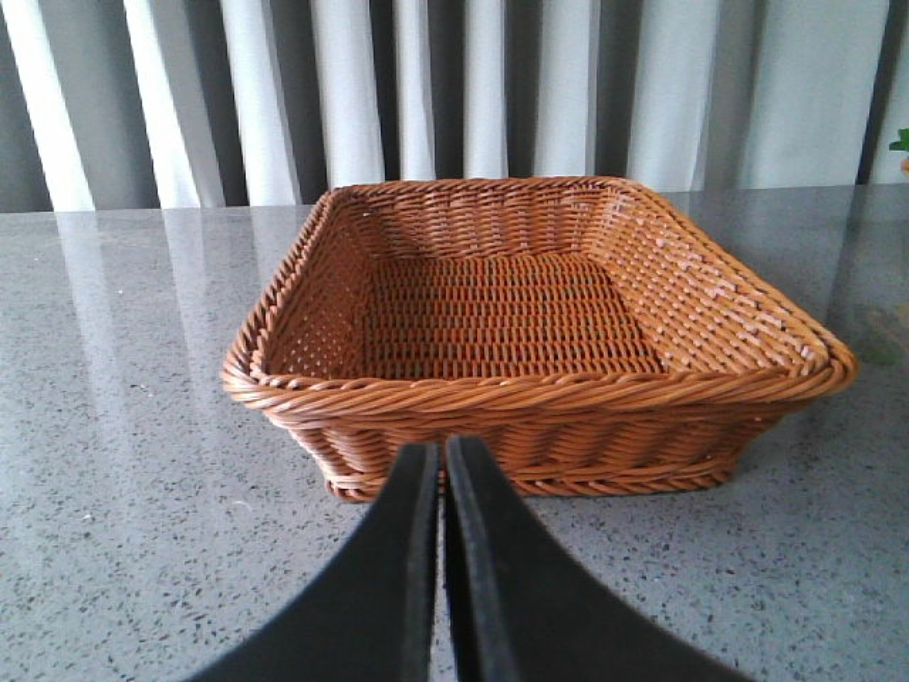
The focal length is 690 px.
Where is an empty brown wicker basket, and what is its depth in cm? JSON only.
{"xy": [540, 382], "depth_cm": 24.7}
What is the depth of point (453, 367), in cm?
39.1
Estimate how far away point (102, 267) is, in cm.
58.1
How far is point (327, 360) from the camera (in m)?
0.355
